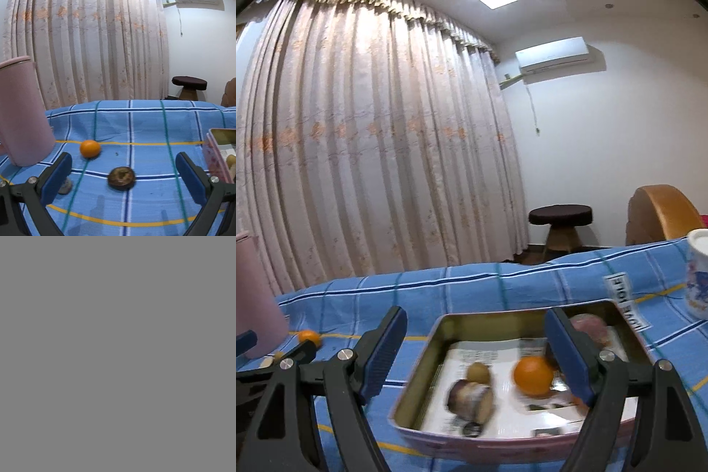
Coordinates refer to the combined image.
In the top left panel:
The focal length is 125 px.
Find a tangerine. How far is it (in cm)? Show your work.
Location: (90, 148)
Edges: (79, 149), (101, 149)
Size in the image = 101 - 79 = 22 px
True size ≈ 4.1 cm
Depth = focal length * true size / size in the image = 125 * 4.1 / 22 = 23.3 cm
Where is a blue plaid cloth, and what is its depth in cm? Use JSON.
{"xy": [147, 125], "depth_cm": 26.4}
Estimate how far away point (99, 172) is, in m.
0.193
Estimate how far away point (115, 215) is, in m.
0.125
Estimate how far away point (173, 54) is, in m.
2.067
